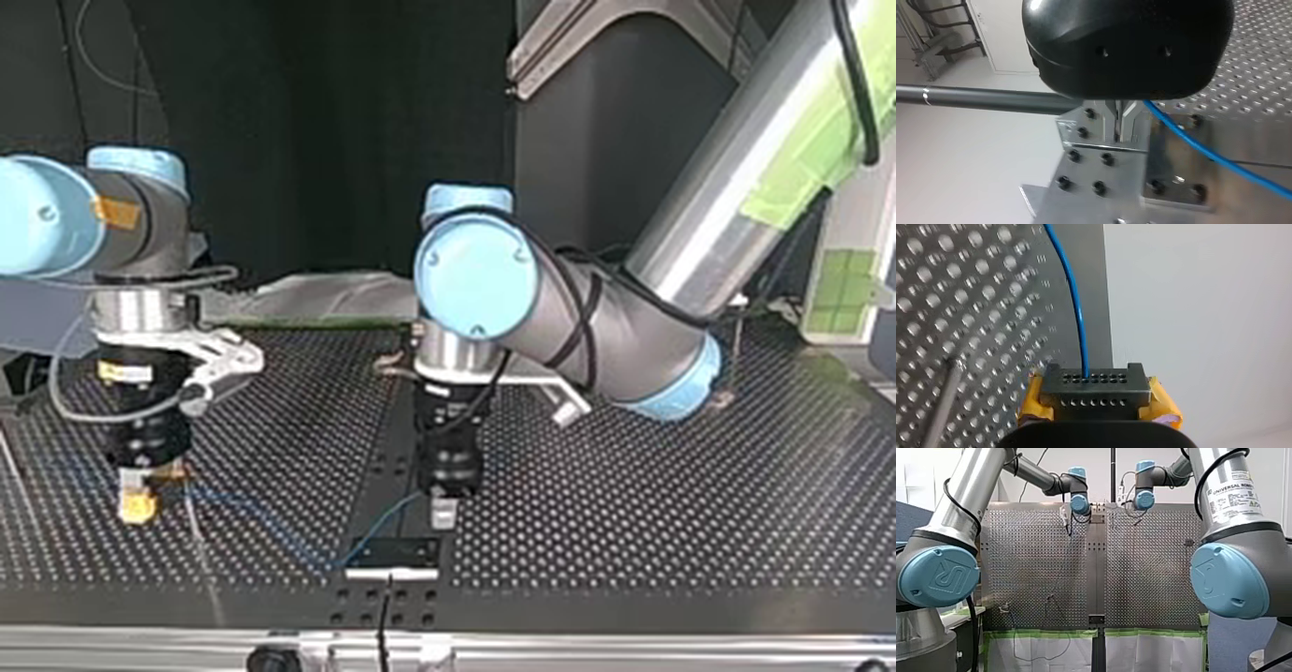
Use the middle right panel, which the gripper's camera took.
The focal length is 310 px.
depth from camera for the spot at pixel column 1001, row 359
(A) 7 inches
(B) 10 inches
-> (B)
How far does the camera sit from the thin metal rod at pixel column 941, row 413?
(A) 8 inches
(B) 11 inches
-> (A)
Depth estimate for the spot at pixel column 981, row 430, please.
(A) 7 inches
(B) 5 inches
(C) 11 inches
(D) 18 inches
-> (C)
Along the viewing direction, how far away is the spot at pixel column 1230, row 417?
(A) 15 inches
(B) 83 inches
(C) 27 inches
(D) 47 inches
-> (D)
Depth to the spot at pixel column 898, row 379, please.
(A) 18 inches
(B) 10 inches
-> (B)
